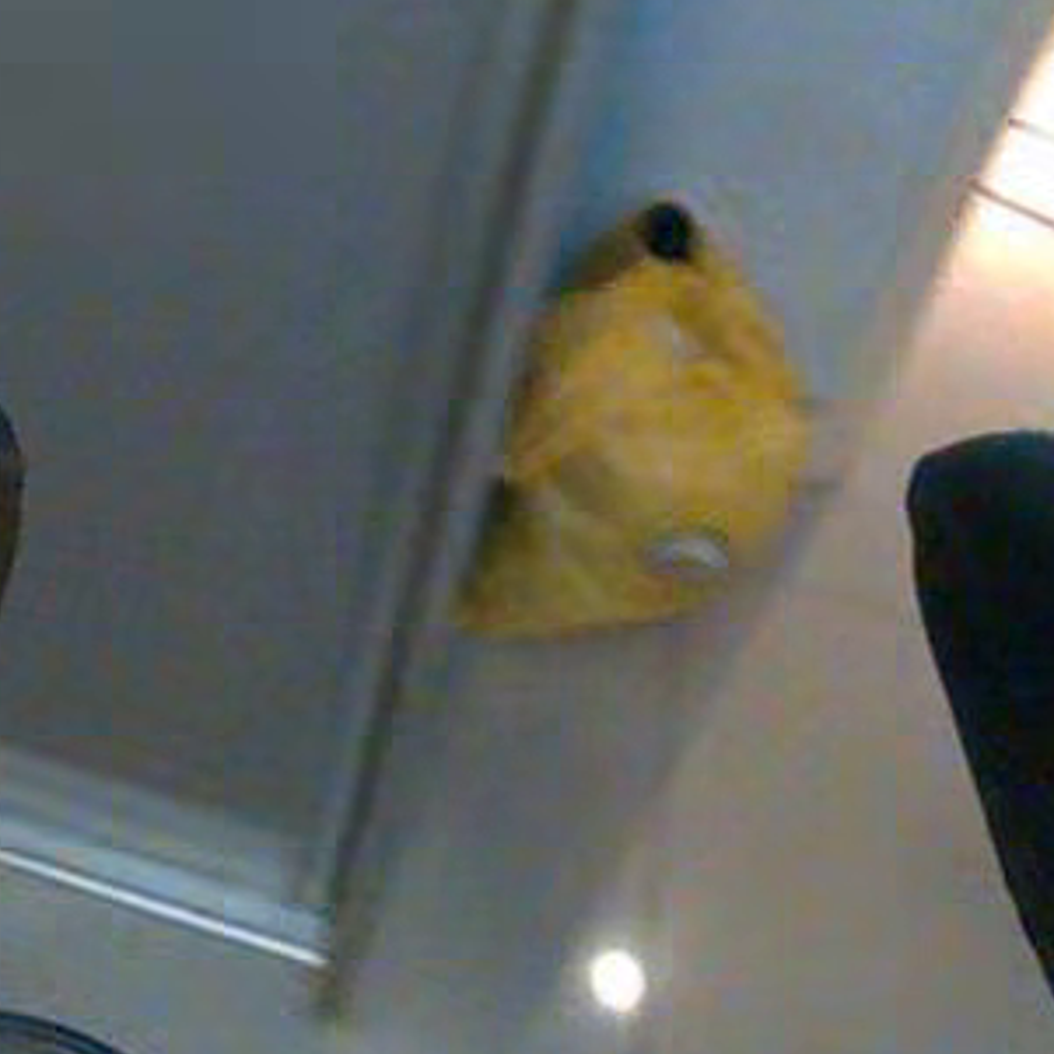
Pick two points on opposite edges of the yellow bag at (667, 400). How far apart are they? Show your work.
Actual span ≈ 29.6 cm
Endpoints: (607, 624), (710, 242)
Span in pixels = √((710 - 607)² + (624 - 242)²) = 396 px
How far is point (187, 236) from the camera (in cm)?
59.8
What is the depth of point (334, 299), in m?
0.602
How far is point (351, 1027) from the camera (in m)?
0.830
